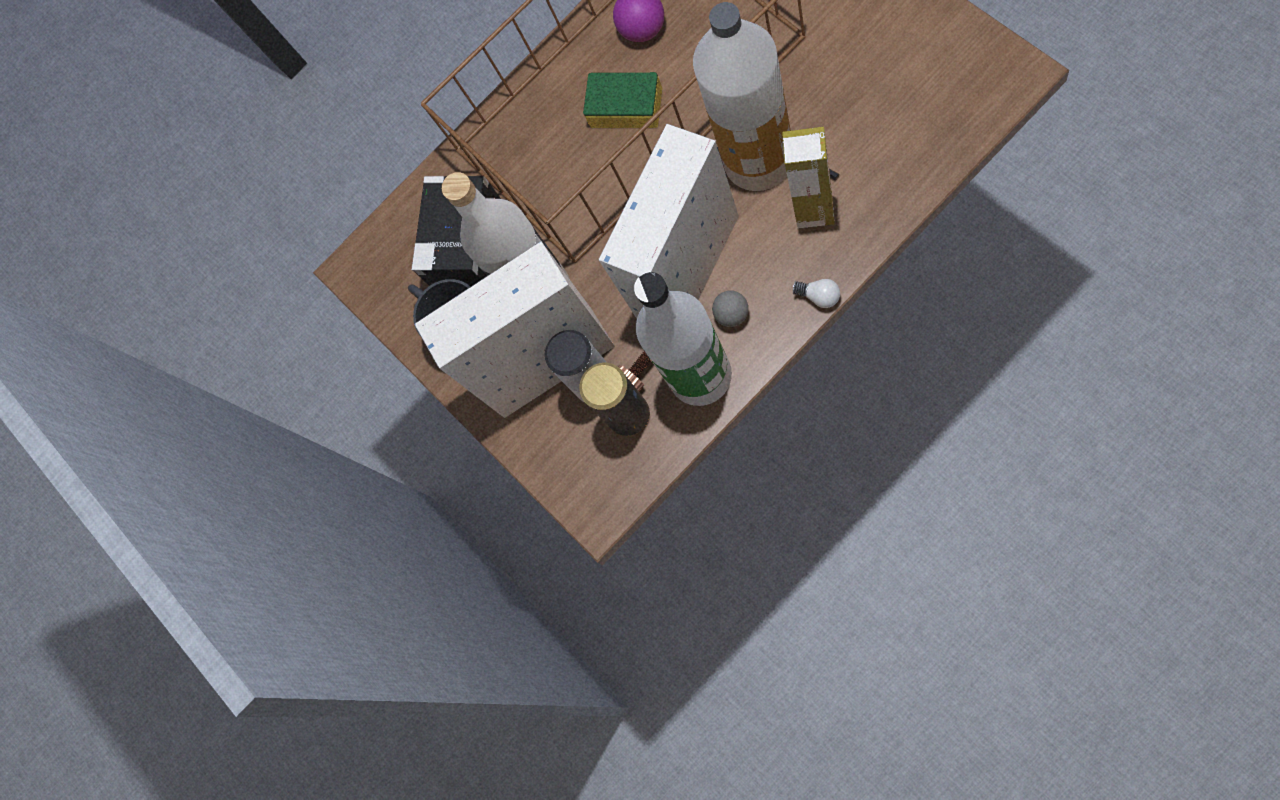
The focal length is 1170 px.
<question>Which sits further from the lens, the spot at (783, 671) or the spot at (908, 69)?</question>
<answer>The spot at (783, 671).</answer>
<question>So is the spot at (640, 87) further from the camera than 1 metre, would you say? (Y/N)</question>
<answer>Y.</answer>
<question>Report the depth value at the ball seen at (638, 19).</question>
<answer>About 1.46 metres.</answer>
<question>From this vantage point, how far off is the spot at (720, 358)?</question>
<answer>About 1.29 metres.</answer>
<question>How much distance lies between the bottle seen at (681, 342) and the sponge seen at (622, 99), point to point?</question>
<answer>About 0.43 metres.</answer>
